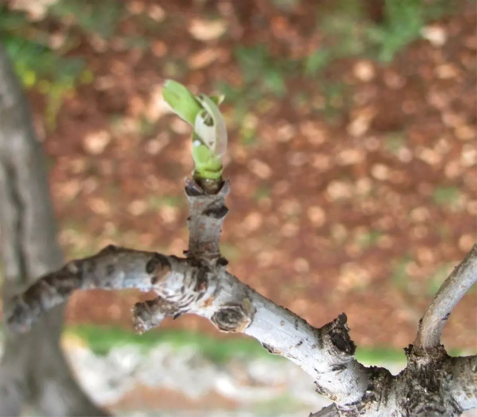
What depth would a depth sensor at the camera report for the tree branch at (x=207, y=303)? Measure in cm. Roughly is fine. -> 23 cm
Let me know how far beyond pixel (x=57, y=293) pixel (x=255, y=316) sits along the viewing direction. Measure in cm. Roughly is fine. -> 5 cm
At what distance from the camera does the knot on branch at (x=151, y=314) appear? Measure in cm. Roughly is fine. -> 23 cm
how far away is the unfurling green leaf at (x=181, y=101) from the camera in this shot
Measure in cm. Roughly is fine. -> 23 cm
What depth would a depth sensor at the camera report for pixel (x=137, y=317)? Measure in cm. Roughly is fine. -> 23 cm
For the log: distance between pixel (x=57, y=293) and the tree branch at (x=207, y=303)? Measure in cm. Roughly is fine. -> 6 cm
